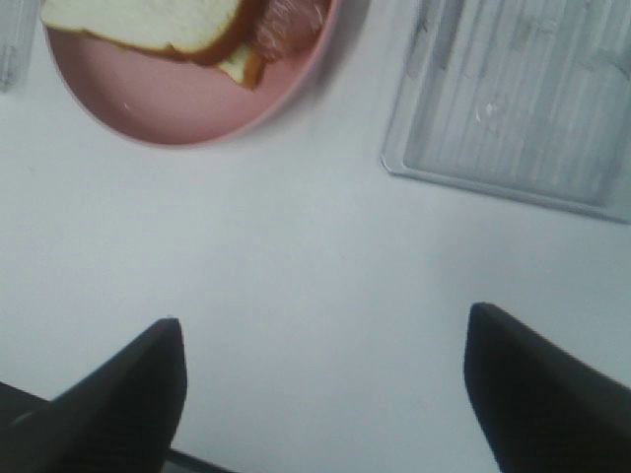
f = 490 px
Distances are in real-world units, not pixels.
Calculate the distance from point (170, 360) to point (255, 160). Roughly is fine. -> 23 centimeters.
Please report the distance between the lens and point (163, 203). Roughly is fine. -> 35 centimeters.
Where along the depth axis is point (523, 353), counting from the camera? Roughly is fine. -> 9 centimeters.
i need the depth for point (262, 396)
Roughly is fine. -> 33 centimeters.
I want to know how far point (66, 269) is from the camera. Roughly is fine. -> 37 centimeters.
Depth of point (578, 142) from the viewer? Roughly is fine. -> 28 centimeters.
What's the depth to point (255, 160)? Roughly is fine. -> 33 centimeters.
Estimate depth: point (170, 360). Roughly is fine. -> 11 centimeters.
